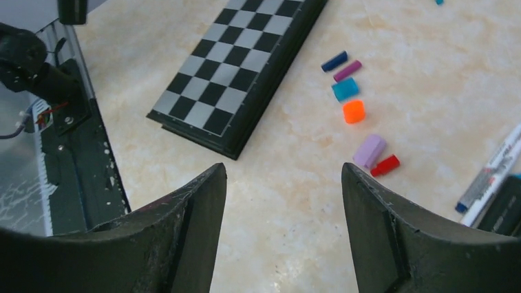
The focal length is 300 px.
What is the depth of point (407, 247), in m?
0.068
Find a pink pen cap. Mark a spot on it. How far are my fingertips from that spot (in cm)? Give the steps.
Where the fingertips would meet: at (284, 171), depth ≈ 14.9 cm
Pink pen cap: at (355, 65), depth ≈ 41.7 cm
Ahead = object depth − fingertip depth = 41.7 − 14.9 = 26.8 cm
Right of the fingertips ≈ 9.3 cm
Down from the fingertips ≈ -11.0 cm
Distance = √(ahead² + right² + down²) = √(26.8² + 9.3² + (-11.0)²) = 30.4 cm
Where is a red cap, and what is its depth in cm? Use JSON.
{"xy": [389, 164], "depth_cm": 33.8}
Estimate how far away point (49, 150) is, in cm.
52.4
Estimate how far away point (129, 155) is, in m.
0.474
